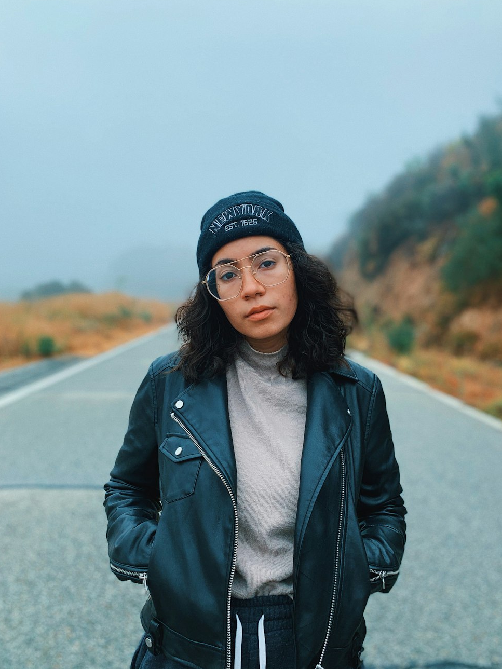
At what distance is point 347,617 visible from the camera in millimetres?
1595

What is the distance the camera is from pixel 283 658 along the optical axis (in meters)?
1.65

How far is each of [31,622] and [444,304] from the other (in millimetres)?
17710

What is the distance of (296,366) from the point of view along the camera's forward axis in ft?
5.96

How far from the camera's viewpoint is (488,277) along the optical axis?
17748 millimetres

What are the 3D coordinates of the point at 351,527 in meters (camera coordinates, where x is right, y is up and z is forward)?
(0.26, -0.49, 1.63)

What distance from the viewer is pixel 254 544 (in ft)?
5.42

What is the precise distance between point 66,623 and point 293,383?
2.18 m

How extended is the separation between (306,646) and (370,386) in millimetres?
704

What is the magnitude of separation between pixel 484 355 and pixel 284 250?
15434 millimetres

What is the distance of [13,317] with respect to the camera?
20.0m

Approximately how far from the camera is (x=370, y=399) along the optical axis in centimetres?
181

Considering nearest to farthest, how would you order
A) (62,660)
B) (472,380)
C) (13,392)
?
1. (62,660)
2. (13,392)
3. (472,380)

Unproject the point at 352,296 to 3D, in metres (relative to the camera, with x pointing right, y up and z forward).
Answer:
(0.35, 0.13, 2.17)

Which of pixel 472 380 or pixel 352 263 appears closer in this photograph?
pixel 472 380

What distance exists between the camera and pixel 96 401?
29.8 feet

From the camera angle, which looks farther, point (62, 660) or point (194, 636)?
point (62, 660)

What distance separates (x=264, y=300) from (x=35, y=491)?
4.10m

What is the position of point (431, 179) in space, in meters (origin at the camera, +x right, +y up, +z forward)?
(8.31, 7.14, 29.26)

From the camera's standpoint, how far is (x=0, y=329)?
16.5 metres

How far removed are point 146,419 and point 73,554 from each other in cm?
260

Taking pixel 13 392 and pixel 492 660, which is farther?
pixel 13 392

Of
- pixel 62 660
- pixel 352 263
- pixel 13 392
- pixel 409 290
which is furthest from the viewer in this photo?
pixel 352 263
